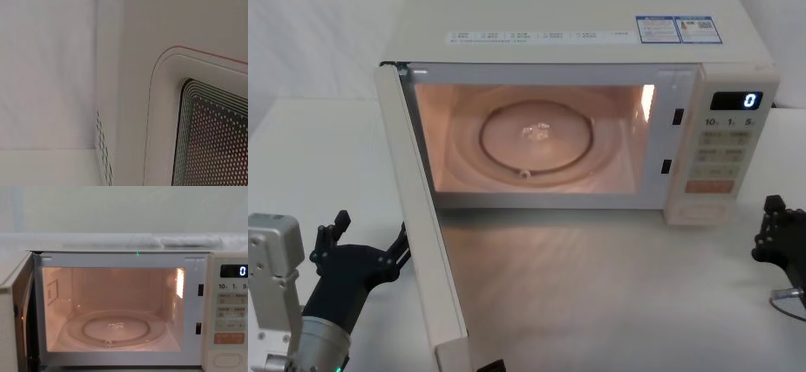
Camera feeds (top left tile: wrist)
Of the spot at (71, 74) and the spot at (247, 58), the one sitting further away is the spot at (71, 74).
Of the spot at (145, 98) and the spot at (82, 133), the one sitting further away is the spot at (82, 133).
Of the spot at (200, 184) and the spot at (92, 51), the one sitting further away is the spot at (92, 51).
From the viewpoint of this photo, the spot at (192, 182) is 20cm away.
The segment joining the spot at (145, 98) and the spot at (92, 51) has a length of 32cm.
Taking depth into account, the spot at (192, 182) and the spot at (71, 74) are 37cm apart.
